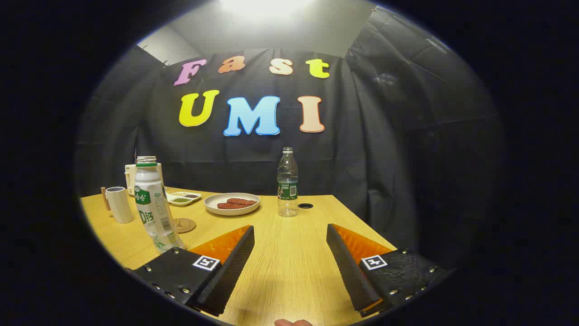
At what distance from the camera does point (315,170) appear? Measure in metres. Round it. Looks like 0.90 metres.
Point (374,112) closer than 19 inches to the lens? no
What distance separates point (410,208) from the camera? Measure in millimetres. Maybe 607 millimetres.
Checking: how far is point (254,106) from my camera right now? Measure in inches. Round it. About 34 inches from the camera.
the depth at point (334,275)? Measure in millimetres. It's about 157 millimetres away.
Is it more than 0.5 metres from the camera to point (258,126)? yes
